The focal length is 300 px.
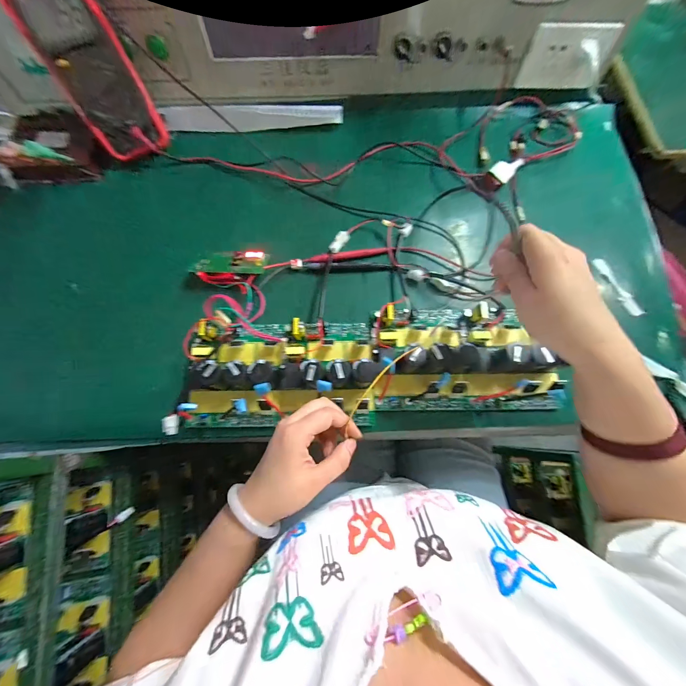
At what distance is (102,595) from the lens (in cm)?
41.4

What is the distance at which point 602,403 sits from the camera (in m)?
0.246

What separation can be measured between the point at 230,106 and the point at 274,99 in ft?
0.240

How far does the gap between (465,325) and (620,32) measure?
0.452 meters

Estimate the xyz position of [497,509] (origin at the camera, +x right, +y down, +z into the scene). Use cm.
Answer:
(14.5, 15.7, 27.9)

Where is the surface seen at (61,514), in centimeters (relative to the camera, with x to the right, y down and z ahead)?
(-32.5, 19.8, 34.2)

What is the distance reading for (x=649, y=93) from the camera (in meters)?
0.672

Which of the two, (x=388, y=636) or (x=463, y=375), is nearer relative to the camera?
(x=388, y=636)

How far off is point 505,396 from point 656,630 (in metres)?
0.234

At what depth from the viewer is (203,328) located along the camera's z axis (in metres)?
0.384

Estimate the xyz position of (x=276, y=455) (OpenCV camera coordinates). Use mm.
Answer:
(-62, 105, 275)

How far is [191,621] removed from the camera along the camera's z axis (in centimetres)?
25.9

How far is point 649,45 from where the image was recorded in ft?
2.104

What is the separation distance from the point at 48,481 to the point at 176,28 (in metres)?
0.628

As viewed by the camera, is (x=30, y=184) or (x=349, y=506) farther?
(x=30, y=184)

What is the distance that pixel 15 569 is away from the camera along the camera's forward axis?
1.051ft

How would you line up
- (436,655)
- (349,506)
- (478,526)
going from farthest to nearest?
(349,506) > (478,526) > (436,655)

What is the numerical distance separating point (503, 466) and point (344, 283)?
30.52 inches

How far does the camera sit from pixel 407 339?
41.3cm

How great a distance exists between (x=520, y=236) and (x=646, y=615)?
0.922 ft

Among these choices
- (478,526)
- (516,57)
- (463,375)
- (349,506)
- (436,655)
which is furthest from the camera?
(516,57)

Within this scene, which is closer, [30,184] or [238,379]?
[238,379]

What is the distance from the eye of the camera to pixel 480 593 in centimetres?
21.2
